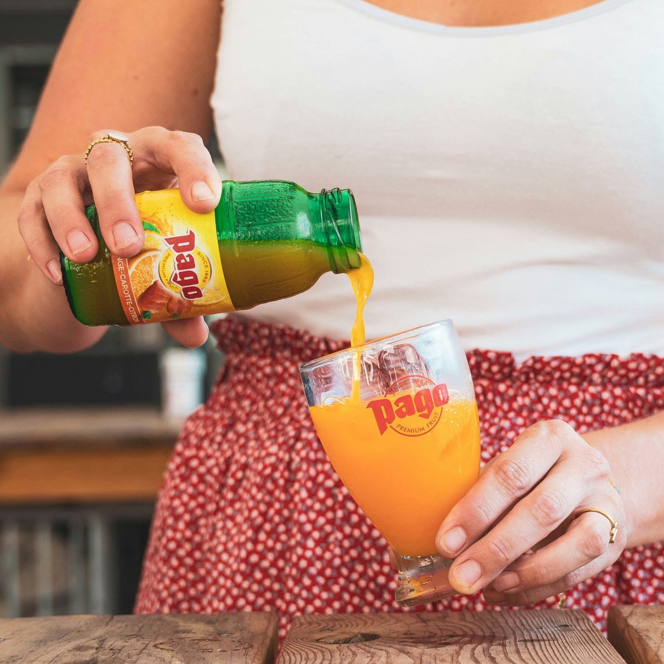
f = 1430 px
The drinking glass located at (x=403, y=442) is at a depth of 25.2 inches.
The red patterned skirt located at (x=331, y=549) has a depth from the camera of 29.1 inches.
Depth comparison of the white container in background located at (x=182, y=381) and the point at (x=233, y=261): the farther is the white container in background located at (x=182, y=381).
The distance between the lens and the green glass bottle located at (x=217, y=254) is 25.1 inches.
Measured from the camera, the point at (x=280, y=585) is 29.4 inches away.
